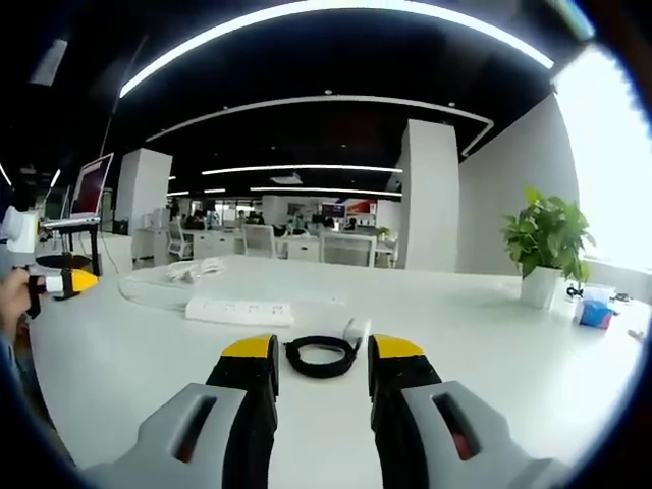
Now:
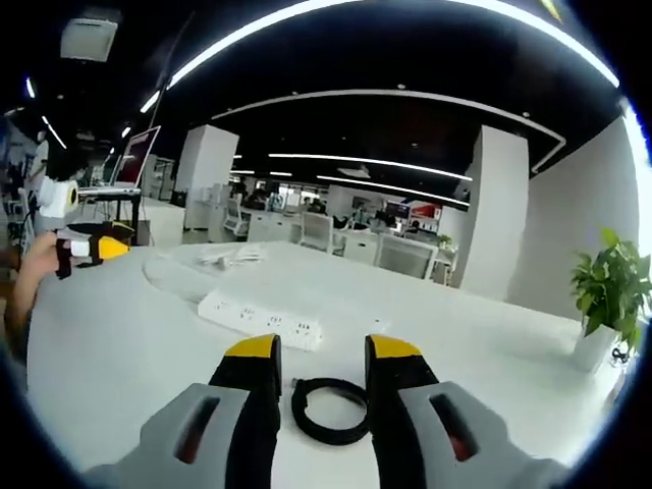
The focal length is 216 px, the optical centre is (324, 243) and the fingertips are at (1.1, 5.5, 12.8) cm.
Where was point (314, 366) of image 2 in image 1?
[296, 334]
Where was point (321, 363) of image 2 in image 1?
[301, 331]
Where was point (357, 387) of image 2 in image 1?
[336, 340]
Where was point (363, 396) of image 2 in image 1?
[343, 347]
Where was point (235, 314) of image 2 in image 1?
[220, 309]
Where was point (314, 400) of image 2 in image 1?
[304, 354]
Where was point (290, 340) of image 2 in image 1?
[271, 320]
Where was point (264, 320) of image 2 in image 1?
[244, 309]
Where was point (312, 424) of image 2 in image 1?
[306, 364]
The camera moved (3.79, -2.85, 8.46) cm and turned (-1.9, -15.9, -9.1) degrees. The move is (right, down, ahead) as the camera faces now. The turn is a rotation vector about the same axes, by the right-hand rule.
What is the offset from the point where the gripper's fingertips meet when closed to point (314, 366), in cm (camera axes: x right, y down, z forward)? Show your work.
Match in image 1: (296, 334)
Lens distortion: too large to triangulate
Estimated depth ≈ 26.5 cm
Right of the camera ≈ -1.4 cm
Down from the camera ≈ 17.0 cm
From the fingertips = (right, down, depth) - fingertips = (-1.4, 17.0, 26.5) - (1.1, 5.5, 12.8) = (-2.5, 11.5, 13.7) cm
Is that point where the fingertips would close? no
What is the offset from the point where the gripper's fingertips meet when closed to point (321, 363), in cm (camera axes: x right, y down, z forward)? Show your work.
Match in image 1: (301, 331)
Lens distortion: too large to triangulate
Estimated depth ≈ 27.5 cm
Right of the camera ≈ -0.4 cm
Down from the camera ≈ 17.1 cm
From the fingertips = (right, down, depth) - fingertips = (-0.4, 17.1, 27.5) - (1.1, 5.5, 12.8) = (-1.5, 11.6, 14.7) cm
Is that point where the fingertips would close? no
